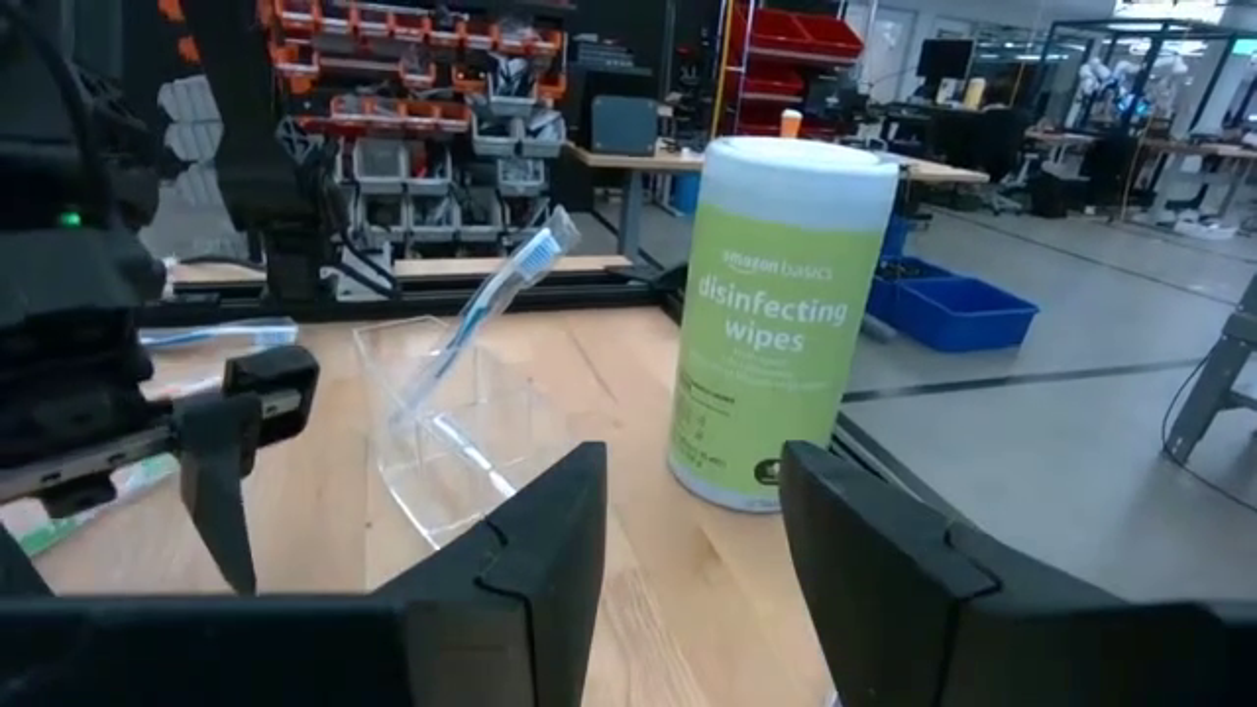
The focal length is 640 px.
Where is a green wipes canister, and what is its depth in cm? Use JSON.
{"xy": [796, 195], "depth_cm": 31.2}
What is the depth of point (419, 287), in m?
0.66
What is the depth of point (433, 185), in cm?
210.4
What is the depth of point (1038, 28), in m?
5.15
